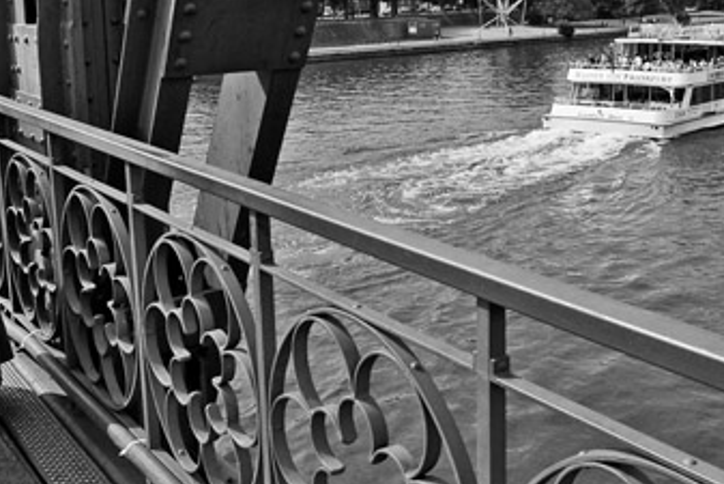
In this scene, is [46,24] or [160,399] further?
[46,24]

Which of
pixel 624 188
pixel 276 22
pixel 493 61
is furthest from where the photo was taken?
pixel 493 61

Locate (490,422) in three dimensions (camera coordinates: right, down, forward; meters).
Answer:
(0.21, 0.30, 1.80)

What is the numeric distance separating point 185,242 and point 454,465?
4.30 feet

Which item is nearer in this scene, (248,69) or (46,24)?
(248,69)

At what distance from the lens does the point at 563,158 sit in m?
36.9

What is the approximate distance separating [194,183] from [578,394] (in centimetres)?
1462

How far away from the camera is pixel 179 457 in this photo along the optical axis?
3117 mm

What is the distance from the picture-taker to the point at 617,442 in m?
1.59

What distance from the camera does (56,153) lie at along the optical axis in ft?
12.7

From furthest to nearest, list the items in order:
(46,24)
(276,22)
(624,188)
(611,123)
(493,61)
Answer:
(493,61) → (611,123) → (624,188) → (46,24) → (276,22)

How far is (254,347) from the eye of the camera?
253cm

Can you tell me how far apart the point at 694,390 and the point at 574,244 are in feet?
32.6

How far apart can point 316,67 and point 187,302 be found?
67.5m

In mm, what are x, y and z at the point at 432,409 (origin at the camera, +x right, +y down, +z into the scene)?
(125, 296, 1905)

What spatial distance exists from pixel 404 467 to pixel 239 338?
2.54ft

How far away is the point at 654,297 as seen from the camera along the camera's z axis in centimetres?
2323

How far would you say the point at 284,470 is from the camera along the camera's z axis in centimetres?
254

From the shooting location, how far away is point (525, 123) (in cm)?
4411

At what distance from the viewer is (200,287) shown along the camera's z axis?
284cm

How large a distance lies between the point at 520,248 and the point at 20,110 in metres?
22.4

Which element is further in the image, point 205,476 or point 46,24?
point 46,24

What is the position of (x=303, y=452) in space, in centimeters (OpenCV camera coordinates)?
(-66, 238, 1215)
